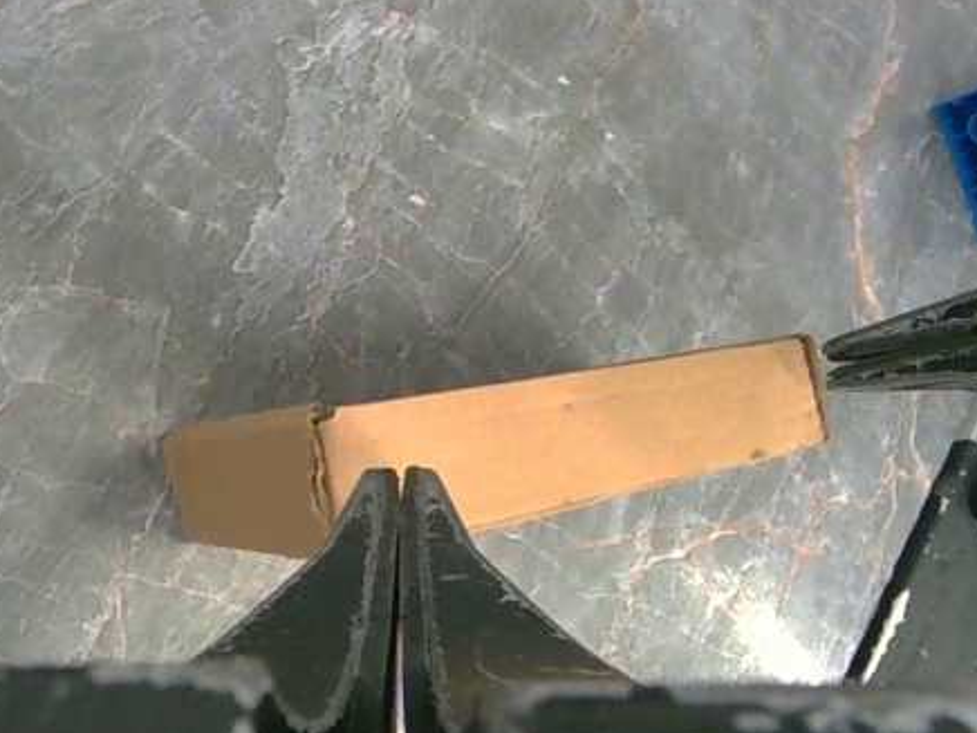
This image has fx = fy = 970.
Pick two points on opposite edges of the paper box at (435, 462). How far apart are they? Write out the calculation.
Real size: about 15.1 cm
Edge pixels: (176, 499), (823, 407)
Size in pixels = sqrt((823 - 176)^2 + (499 - 407)^2) = 654 px
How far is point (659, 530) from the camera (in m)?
0.305
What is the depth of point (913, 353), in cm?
19.6
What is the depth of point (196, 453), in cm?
21.6
